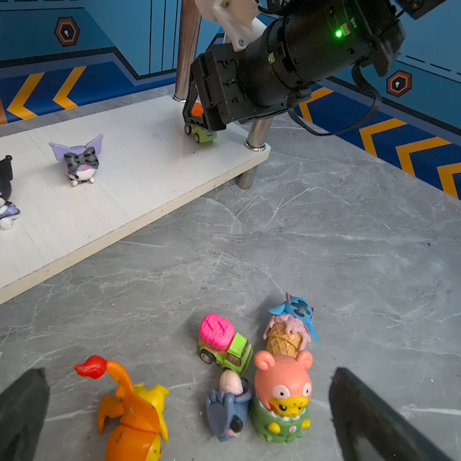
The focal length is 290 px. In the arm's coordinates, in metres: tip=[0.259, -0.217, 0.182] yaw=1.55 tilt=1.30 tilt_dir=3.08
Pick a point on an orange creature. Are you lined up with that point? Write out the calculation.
Orange creature: at (133, 448)
Going straight down, the gripper lands: below the picture
Gap right in the picture ≈ -0.016 m
Gap up in the picture ≈ 0.013 m
Picture right, in the arm's axes = (cos(yaw), sin(yaw)) = (cos(1.55), sin(1.55)) = (0.021, 1.000)
Picture up, in the arm's axes = (-sin(yaw), cos(yaw)) = (-1.000, 0.021)
Move = gap right × picture right + gap up × picture up = -0.016 × (0.021, 1.000) + 0.013 × (-1.000, 0.021) = (-0.013, -0.016) m
Goal = tip + move = (0.259, -0.217) + (-0.013, -0.016) = (0.246, -0.233) m
Length of the move = √((-0.013)² + (-0.016)²) = 0.021 m
Lined up (within 0.02 m)? 0.021 ≥ 0.02, so no
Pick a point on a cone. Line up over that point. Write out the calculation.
Cone: at (281, 343)
Going straight down, the gripper lands: below the picture
Gap right in the picture ≈ 0.105 m
Gap up in the picture ≈ 0.087 m
Picture right, in the arm's axes = (cos(yaw), sin(yaw)) = (cos(1.55), sin(1.55)) = (0.021, 1.000)
Picture up, in the arm's axes = (-sin(yaw), cos(yaw)) = (-1.000, 0.021)
Move = gap right × picture right + gap up × picture up = 0.105 × (0.021, 1.000) + 0.087 × (-1.000, 0.021) = (-0.085, 0.107) m
Goal = tip + move = (0.259, -0.217) + (-0.085, 0.107) = (0.174, -0.110) m
Length of the move = √((-0.085)² + 0.107²) = 0.137 m
Lined up to begin with (within 0.02 m)? 0.137 ≥ 0.02, so no
